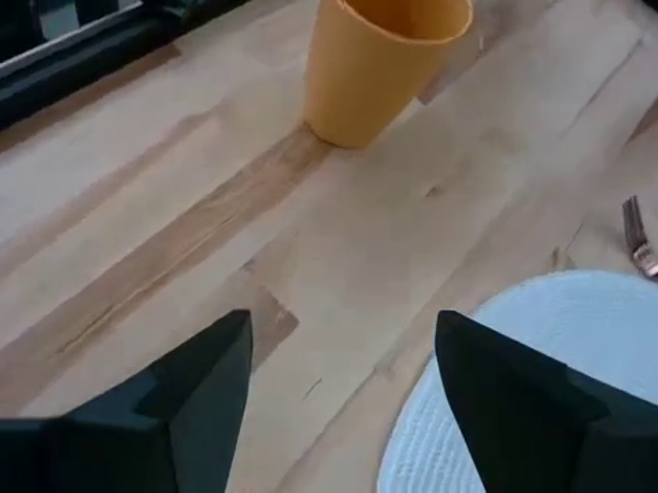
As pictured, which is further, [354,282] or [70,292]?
[354,282]

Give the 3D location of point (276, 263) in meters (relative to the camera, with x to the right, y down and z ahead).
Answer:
(-0.031, 0.010, 0.256)

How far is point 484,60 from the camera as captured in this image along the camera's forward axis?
1.246 ft

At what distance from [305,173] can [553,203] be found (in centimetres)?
18.8

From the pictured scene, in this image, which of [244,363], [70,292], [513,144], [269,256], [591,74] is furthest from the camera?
[591,74]

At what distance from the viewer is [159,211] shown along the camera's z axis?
0.816 feet

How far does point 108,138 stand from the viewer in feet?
0.84

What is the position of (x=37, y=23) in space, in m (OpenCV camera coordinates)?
(-0.706, -0.540, 1.031)

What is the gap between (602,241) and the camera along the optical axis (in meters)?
0.34

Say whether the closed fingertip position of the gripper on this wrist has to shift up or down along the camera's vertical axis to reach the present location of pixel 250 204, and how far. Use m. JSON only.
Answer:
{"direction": "up", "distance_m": 0.045}

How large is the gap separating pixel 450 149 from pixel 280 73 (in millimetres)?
134

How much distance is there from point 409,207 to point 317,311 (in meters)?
0.10

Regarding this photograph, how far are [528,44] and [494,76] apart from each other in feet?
0.21

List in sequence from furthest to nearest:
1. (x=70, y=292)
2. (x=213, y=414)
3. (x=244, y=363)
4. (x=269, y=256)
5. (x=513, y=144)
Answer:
1. (x=513, y=144)
2. (x=269, y=256)
3. (x=70, y=292)
4. (x=244, y=363)
5. (x=213, y=414)

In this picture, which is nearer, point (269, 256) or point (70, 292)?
point (70, 292)

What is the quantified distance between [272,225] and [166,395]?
0.676 ft

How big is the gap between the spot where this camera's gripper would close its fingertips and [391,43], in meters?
0.15

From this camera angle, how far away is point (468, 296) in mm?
284

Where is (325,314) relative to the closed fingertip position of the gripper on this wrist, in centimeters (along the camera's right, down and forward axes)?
(-0.6, 1.9, 14.3)

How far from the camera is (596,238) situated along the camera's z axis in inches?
13.18

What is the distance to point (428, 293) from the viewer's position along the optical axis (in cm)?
27.6

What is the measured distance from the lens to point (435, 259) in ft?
0.94

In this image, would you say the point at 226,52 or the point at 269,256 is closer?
the point at 269,256

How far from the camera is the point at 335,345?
0.25 meters

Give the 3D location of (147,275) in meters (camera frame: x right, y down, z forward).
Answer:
(-0.098, 0.016, 0.233)

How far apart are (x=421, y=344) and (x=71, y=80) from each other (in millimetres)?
261

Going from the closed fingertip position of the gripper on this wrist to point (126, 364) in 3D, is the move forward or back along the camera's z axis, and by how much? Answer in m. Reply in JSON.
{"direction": "forward", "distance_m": 0.103}
